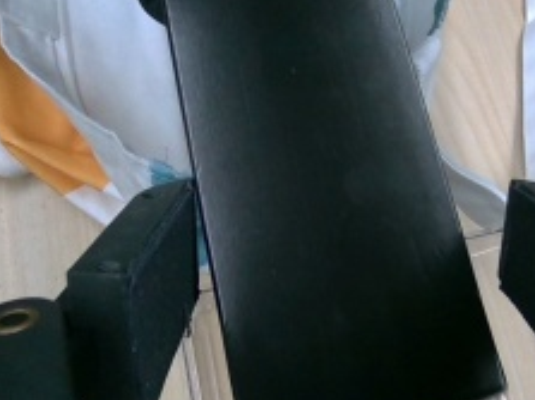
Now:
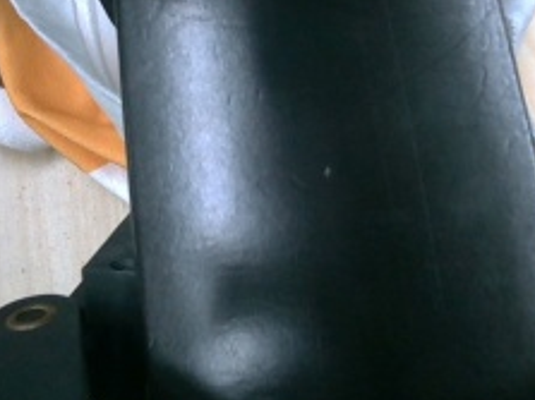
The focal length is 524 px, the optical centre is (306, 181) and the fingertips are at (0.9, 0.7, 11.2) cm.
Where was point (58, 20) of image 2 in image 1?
[41, 62]
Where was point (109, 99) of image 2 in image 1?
[91, 128]
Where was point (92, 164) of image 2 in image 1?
[68, 186]
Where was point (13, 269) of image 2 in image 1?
out of view
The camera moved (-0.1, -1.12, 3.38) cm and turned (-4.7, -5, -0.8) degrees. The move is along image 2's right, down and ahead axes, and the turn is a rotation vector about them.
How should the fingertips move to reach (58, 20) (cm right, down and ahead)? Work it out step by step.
Same point in image 1: (41, 62)
Lens distortion: small
Without the rotation = (41, 62) rotated by (4.7, 5, 0.8) degrees = (93, 18)
Shift in x = 93 - 58 = 35 px
Pixels from centre = 93 - 306 = -213 px
Depth = (focal length · move right - pixels from centre · move ahead) / shift = (524 · (-0.1) - (-213) · 3.38) / 35 = (-52.4 - (-719.94)) / 35 = 667.54 / 35 = 19.1 cm
Right of the camera = (x - centre x) · depth / focal length = (58 - 306) · 19.1 / 524 = -9.0 cm
Down from the camera = (y - centre y) · depth / focal length = (20 - 181) · 19.1 / 524 = -5.9 cm
Offset = (right, down, depth) - fingertips = (-9.0, -5.9, 19.1) - (0.9, 0.7, 11.2) = (-9.9, -6.6, 7.9) cm
Would the fingertips close on that exact spot? no
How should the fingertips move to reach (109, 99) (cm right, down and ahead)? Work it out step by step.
Same point in image 1: (91, 128)
Lens distortion: small
Without the rotation = (91, 128) rotated by (4.7, 5, 0.8) degrees = (142, 84)
Shift in x = 142 - 109 = 33 px
Pixels from centre = 142 - 306 = -164 px
Depth = (focal length · move right - pixels from centre · move ahead) / shift = (524 · (-0.1) - (-164) · 3.38) / 33 = (-52.4 - (-554.32)) / 33 = 501.92 / 33 = 15.2 cm
Right of the camera = (x - centre x) · depth / focal length = (109 - 306) · 15.2 / 524 = -5.7 cm
Down from the camera = (y - centre y) · depth / focal length = (99 - 181) · 15.2 / 524 = -2.4 cm
Offset = (right, down, depth) - fingertips = (-5.7, -2.4, 15.2) - (0.9, 0.7, 11.2) = (-6.6, -3.1, 4.0) cm
Would the fingertips close on that exact spot? no
